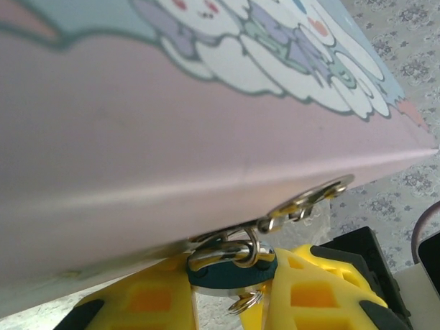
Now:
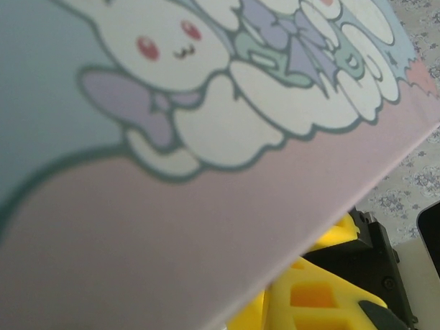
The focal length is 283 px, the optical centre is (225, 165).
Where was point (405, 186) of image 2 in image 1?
[394, 188]
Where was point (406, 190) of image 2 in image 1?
[396, 191]
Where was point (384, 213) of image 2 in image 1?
[376, 218]
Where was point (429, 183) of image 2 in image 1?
[418, 182]
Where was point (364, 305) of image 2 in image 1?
on the gripper
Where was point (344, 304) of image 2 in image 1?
on the gripper
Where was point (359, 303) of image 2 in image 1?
on the gripper
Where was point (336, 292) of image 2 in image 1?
on the gripper
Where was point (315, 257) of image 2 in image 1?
hidden
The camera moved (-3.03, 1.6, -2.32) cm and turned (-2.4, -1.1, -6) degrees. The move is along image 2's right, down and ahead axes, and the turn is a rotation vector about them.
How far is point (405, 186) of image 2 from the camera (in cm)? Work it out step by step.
Match in image 1: (394, 188)
Lens distortion: small
Without the rotation = (394, 188) rotated by (2.4, 1.1, 6) degrees = (398, 194)
Parallax in y = 194 - 186 = 8 px, too small to triangulate
Estimated depth: about 61.7 cm
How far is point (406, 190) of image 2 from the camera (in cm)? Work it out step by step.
Match in image 1: (396, 191)
Lens distortion: small
Without the rotation = (396, 191) rotated by (2.4, 1.1, 6) degrees = (400, 197)
Parallax in y = 197 - 190 = 7 px, too small to triangulate
Estimated depth: about 61.5 cm
